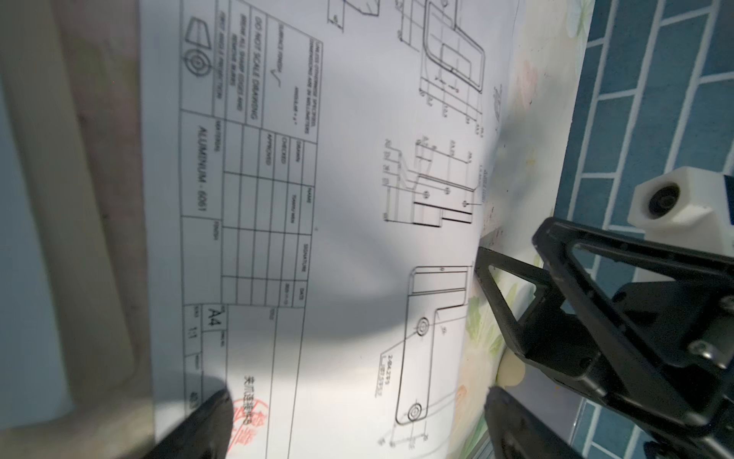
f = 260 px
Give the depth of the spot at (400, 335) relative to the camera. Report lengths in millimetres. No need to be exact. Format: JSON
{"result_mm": 136}
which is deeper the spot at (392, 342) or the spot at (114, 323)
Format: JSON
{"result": "spot at (392, 342)"}
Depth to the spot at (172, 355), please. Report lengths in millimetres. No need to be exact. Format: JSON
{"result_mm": 79}
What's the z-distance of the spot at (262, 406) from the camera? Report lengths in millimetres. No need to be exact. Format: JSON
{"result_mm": 102}
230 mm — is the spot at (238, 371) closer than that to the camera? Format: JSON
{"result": true}
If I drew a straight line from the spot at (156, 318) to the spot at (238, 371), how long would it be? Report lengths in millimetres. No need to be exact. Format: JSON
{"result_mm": 33}
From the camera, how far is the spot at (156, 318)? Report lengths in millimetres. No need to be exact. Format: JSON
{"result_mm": 75}
